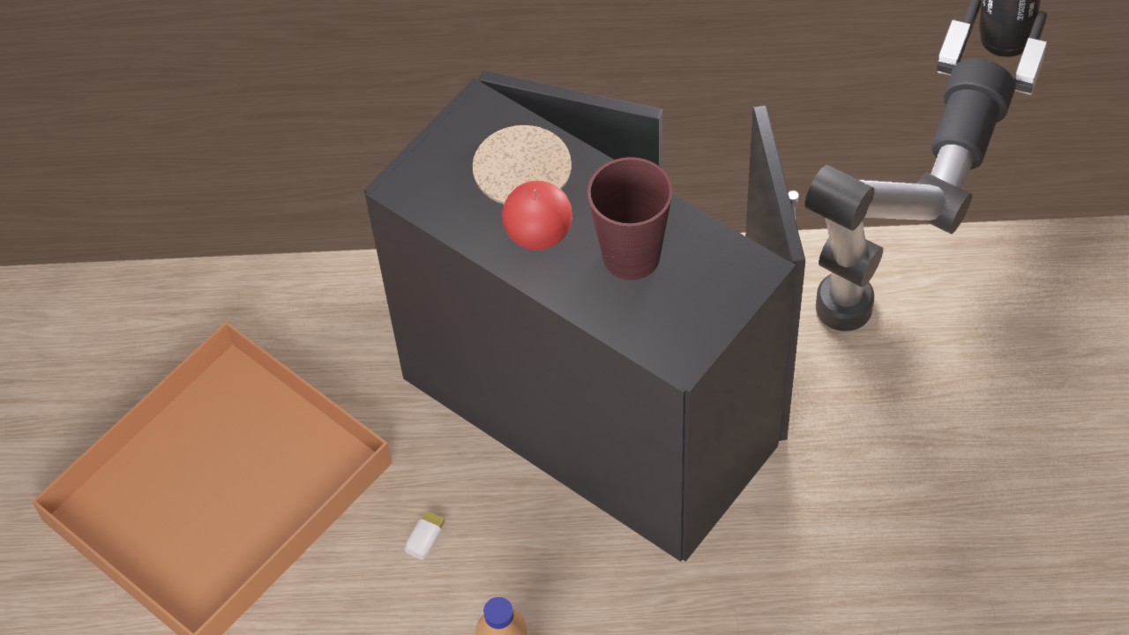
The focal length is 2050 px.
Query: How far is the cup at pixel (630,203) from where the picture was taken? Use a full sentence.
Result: The cup at pixel (630,203) has a depth from the camera of 2.04 m.
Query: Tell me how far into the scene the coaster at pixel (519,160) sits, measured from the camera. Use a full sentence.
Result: Seen from the camera, the coaster at pixel (519,160) lies at a depth of 2.13 m.
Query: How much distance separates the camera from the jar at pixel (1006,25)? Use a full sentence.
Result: The distance between the lens and the jar at pixel (1006,25) is 2.45 m.
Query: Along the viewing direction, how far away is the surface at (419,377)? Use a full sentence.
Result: The camera sees the surface at (419,377) at a depth of 2.40 m.
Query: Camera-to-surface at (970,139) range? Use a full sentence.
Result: The surface at (970,139) appears at a camera distance of 2.34 m.
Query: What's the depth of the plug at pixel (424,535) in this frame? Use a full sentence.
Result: From where the picture was taken, the plug at pixel (424,535) is about 2.30 m away.
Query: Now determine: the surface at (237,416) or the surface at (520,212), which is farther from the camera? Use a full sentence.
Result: Between the surface at (237,416) and the surface at (520,212), the greater distance from the camera belongs to the surface at (237,416).
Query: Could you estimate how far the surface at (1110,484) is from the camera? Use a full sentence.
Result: The estimated depth of the surface at (1110,484) from the camera is 2.32 m.
